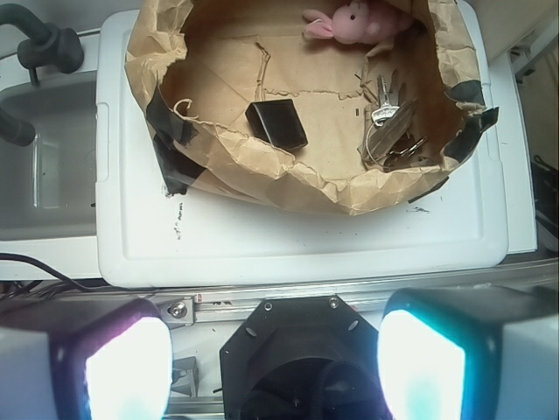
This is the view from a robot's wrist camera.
(1) Given point [217, 297] and point [463, 86], return the one closer to the camera.
Solution: Point [463, 86]
(2) camera to the white board at [305, 235] distance pls
Answer in cm. A rough figure will do. Don't use digits.
Solution: Twenty-eight centimetres
(3) which is deeper point [419, 30] or point [16, 75]
Solution: Point [16, 75]
(4) How far away does point [198, 234] sit from the point where this was shot? Answer in cm. A rough figure will do. Don't use digits.
Solution: Twenty-eight centimetres
(5) From the camera, how far is the black box at [275, 122]? Answer in cm. A rough figure will do. Don't use digits.
Solution: Twenty-six centimetres
(6) What's the depth of point [491, 196] in this frame? Answer in cm. A rough figure will do. Don't use digits.
Solution: Twenty-eight centimetres
(7) What distance is point [227, 145] from the camera at? Answer in cm. A rough figure will do. Don't use digits.
Solution: Seventeen centimetres
